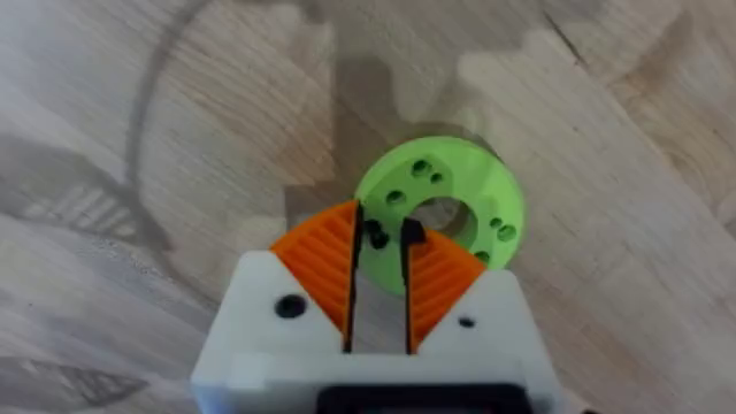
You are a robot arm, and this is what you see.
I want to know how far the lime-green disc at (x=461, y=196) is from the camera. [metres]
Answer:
0.197 metres.
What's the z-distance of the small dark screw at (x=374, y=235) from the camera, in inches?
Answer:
7.8 inches.
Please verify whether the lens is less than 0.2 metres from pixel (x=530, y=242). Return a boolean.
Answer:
False
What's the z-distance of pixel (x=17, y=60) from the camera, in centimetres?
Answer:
18.3 centimetres.
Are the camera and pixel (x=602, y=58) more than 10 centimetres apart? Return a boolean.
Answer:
True
